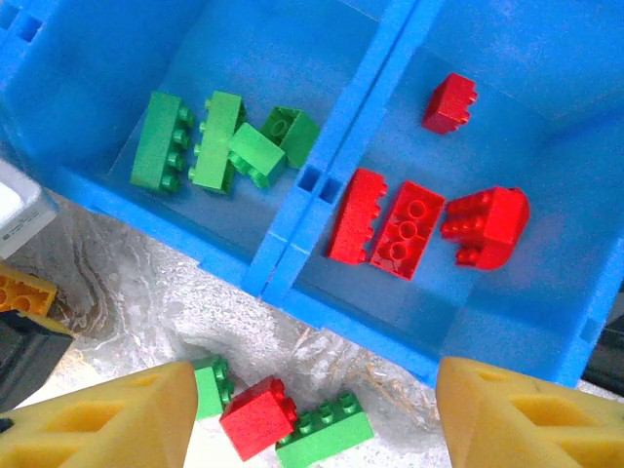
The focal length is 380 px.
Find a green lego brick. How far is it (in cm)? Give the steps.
Pixel: (334, 428)
Opposite edges: (277, 452), (364, 413)
Size in pixels = √((364 - 277)² + (452 - 413)²) = 95 px
Physical size ≈ 6.2 cm
Depth = focal length × physical size / size in pixels = 380 × 6.2 / 95 = 24.8 cm
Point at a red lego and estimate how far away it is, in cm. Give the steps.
Pixel: (412, 218)
Opposite edges: (389, 271), (425, 189)
Size in pixels = √((425 - 389)² + (271 - 189)²) = 90 px
Physical size ≈ 6.4 cm
Depth = focal length × physical size / size in pixels = 380 × 6.4 / 90 = 27.0 cm
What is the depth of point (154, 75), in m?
0.27
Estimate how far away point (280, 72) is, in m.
0.29
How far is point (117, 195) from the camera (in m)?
0.22
